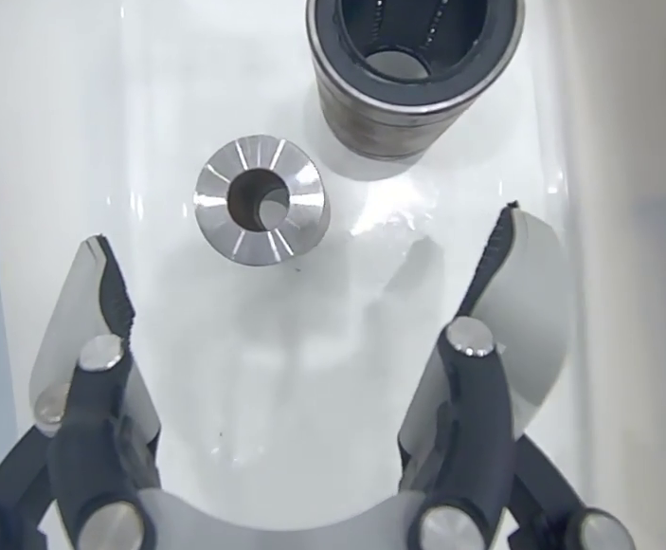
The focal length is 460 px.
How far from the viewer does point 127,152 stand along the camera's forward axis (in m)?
0.17

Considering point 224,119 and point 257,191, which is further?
point 224,119

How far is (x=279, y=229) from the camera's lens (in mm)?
127

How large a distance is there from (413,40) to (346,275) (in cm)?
8.9

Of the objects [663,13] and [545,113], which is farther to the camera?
[545,113]

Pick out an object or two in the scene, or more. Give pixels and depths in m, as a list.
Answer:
- steel cone [260, 213]: 0.138 m
- black sleeve [415, 28]: 0.139 m

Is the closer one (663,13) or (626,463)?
(663,13)

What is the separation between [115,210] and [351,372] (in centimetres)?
11.4

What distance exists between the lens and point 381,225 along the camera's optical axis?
0.18 metres

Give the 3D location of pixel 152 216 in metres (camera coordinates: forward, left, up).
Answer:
(0.179, 0.075, 0.024)

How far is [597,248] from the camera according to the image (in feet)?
0.53

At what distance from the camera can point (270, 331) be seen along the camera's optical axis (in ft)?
0.60

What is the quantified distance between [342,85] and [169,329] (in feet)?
0.41

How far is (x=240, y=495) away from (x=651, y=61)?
20.6cm

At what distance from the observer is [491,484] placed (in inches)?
2.78

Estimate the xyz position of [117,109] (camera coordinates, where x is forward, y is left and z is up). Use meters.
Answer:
(0.173, 0.089, 0.067)

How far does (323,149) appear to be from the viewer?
0.17m

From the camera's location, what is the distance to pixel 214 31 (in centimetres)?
17.1
